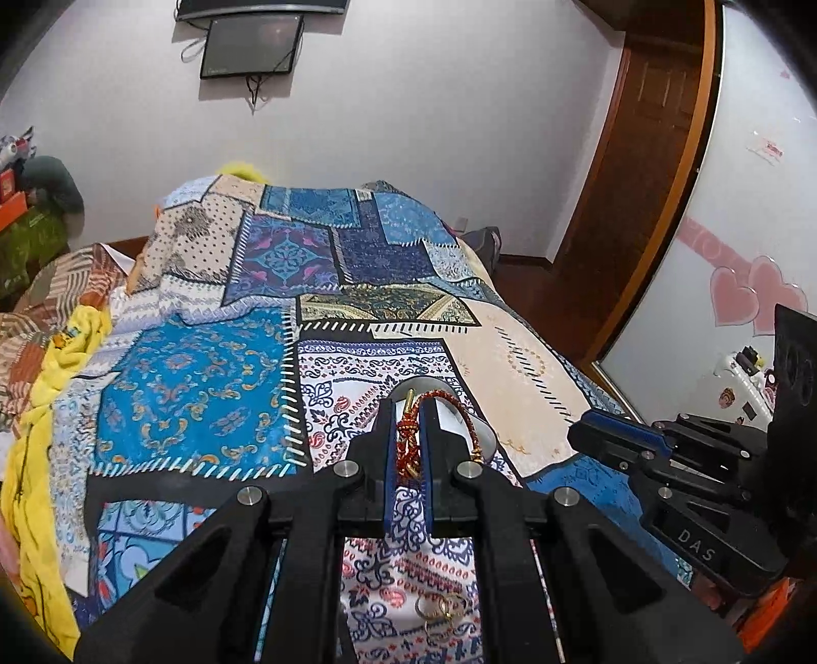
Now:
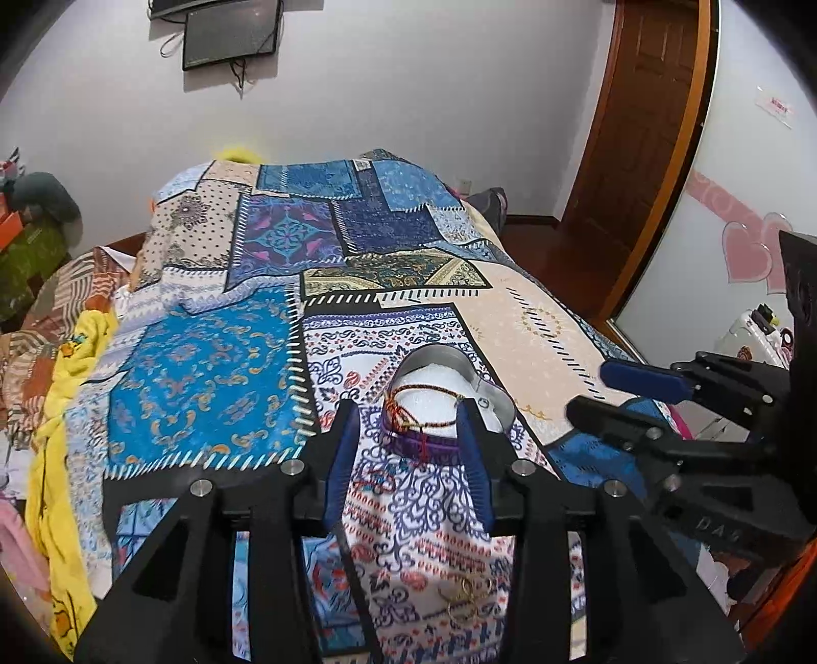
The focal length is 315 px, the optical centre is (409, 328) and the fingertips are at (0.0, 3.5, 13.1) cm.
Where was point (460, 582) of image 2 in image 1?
[437, 601]
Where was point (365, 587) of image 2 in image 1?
[344, 601]
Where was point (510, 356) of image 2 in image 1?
[494, 392]
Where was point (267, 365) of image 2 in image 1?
[261, 383]
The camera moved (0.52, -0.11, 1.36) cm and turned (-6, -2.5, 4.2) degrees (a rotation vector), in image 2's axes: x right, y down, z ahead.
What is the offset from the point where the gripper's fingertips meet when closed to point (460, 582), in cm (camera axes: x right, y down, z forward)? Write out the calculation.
Match in image 1: (437, 601)
Lens distortion: too large to triangulate
Depth by eye ≈ 14.8 cm
Right of the camera ≈ 3.2 cm
Down from the camera ≈ 15.9 cm
Offset = (right, down, depth) - fingertips = (3.2, 15.9, 14.8) - (0.0, 3.5, 13.1) = (3.2, 12.4, 1.7) cm
Between the fingers? no
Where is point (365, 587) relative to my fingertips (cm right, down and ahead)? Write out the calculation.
Match in image 1: (344, 601)
Lens distortion: too large to triangulate
Depth by eye ≈ 14.8 cm
Right of the camera ≈ -2.8 cm
Down from the camera ≈ 16.4 cm
Offset = (right, down, depth) - fingertips = (-2.8, 16.4, 14.8) - (0.0, 3.5, 13.1) = (-2.8, 12.9, 1.7) cm
Between the fingers? no
